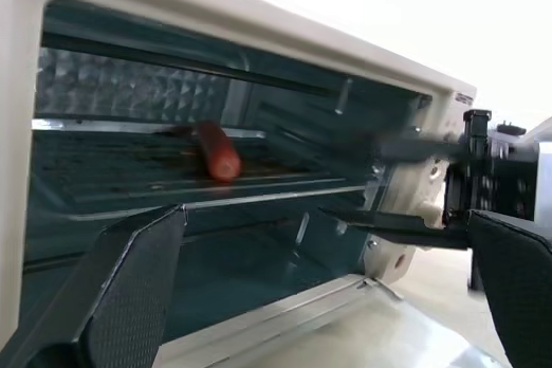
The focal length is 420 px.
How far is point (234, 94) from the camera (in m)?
0.420
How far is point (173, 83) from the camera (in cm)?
37.3
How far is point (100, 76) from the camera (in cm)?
32.7
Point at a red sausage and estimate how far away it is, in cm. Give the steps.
Position in the image: (223, 161)
Endpoints: (204, 154), (233, 146)
Apparent size = sqrt((233 - 204)^2 + (154 - 146)^2) = 30 px
Actual size ≈ 1.9 cm
Distance = focal length * actual size / apparent size = 420 * 1.9 / 30 = 26.6 cm
